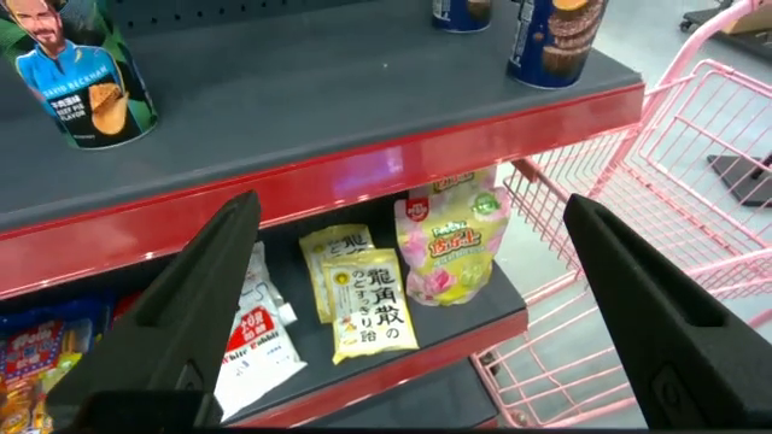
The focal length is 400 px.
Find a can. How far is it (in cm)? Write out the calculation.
Location: (559, 23)
Edges: (515, 36), (592, 46)
Apparent size = sqrt((592 - 515)**2 + (46 - 36)**2) = 78 px
Real size ~ 6.2 cm
Distance = focal length * real size / apparent size = 400 * 6.2 / 78 = 31.8 cm
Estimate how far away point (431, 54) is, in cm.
39.6
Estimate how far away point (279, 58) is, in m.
0.398
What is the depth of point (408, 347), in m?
0.618
